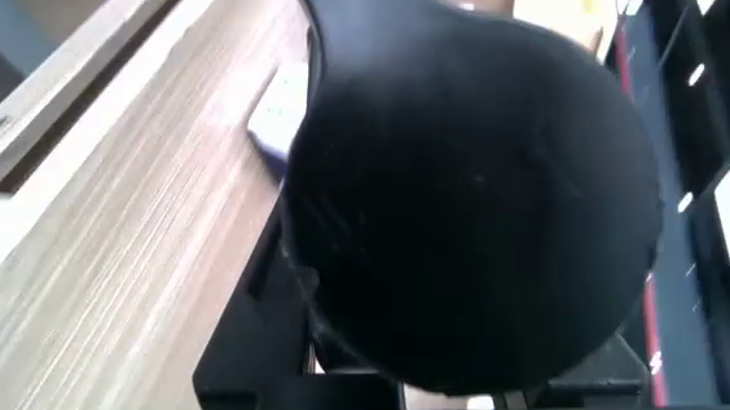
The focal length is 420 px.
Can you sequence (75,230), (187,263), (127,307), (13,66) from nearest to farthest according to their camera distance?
(75,230), (127,307), (187,263), (13,66)

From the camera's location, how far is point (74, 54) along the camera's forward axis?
33.1 centimetres

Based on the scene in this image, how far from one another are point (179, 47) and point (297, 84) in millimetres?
147

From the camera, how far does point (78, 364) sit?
266 millimetres

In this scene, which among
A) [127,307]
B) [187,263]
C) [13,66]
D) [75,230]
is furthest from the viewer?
[13,66]

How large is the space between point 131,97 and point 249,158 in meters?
0.162

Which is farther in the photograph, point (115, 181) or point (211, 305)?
point (211, 305)

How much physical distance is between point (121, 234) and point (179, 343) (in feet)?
0.417

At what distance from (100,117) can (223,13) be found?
154mm

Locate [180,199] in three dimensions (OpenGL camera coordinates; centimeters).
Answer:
(-15.0, 0.5, -33.9)

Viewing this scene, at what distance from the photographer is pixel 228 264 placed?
42.4 centimetres

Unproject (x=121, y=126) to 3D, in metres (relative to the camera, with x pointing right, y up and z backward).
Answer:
(-0.161, 0.052, -0.271)

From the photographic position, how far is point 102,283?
0.905ft

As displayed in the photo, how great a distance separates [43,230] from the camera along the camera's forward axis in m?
0.231

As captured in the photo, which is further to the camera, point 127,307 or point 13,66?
point 13,66

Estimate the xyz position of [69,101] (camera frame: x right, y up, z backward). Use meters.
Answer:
(-0.235, 0.082, -0.325)

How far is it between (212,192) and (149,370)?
0.155 metres

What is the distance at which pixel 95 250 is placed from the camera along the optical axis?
26.6 cm

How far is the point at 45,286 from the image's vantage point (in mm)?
237

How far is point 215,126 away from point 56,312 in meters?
0.190

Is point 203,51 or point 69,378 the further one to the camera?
point 203,51

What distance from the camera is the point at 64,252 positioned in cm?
24.5

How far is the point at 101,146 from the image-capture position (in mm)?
259
